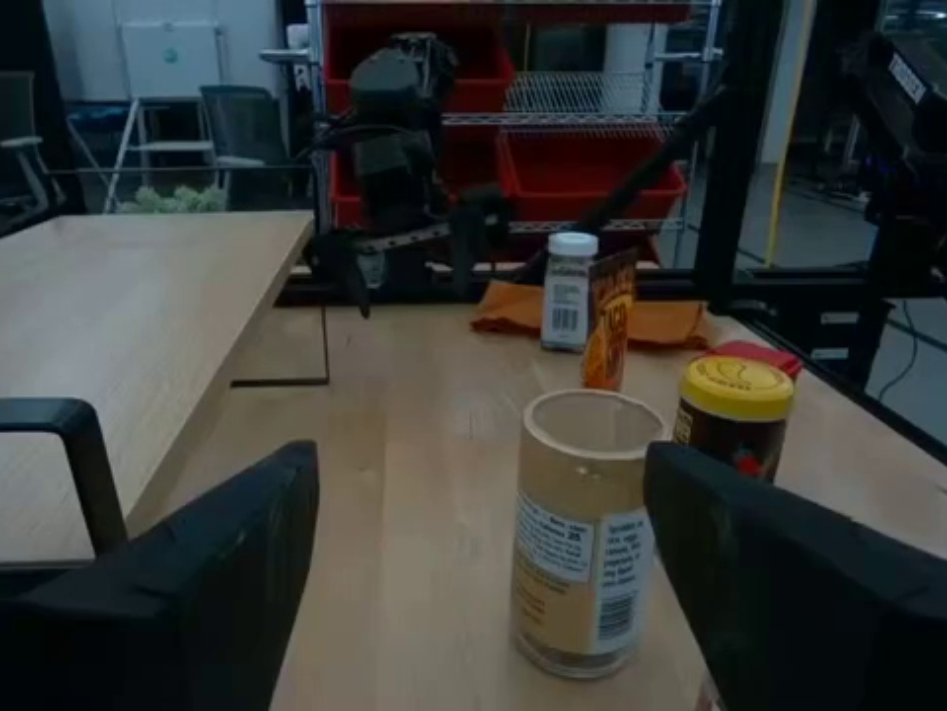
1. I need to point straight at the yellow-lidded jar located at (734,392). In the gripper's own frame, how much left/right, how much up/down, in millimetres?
You'd move 130 millimetres right and 57 millimetres down.
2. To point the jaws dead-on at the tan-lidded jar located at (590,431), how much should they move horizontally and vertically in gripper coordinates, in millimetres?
You'd move 60 millimetres right and 67 millimetres down.
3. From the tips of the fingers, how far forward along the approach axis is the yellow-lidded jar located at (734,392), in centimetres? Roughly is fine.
Approx. 17 centimetres.
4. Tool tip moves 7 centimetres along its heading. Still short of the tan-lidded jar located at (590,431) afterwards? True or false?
true
